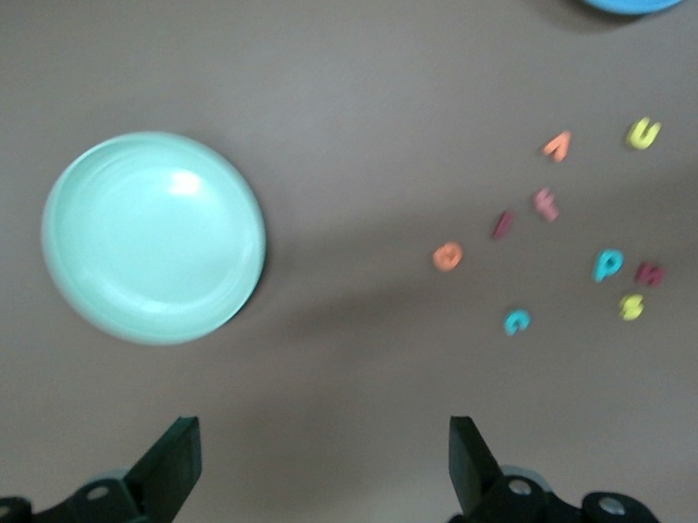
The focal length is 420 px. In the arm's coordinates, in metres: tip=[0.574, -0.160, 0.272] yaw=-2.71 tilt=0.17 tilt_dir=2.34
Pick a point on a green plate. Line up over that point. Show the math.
Green plate: pixel (153, 238)
Where the gripper would land: (326, 259)
Error right in the picture ~ -0.168 m
Error up in the picture ~ 0.029 m
Picture right, in the arm's axes = (cos(yaw), sin(yaw)) = (cos(-2.71), sin(-2.71)) = (-0.908, -0.418)
Picture up, in the arm's axes = (-sin(yaw), cos(yaw)) = (0.418, -0.908)
Move = error right * picture right + error up * picture up = -0.168 * (-0.908, -0.418) + 0.029 * (0.418, -0.908) = (0.165, 0.044) m
Goal = tip + move = (0.574, -0.160) + (0.165, 0.044) = (0.739, -0.116) m
Distance to move = sqrt(0.165**2 + 0.044**2) = 0.171 m
Lined up before moving (within 0.02 m)? 0.171 >= 0.02, so no
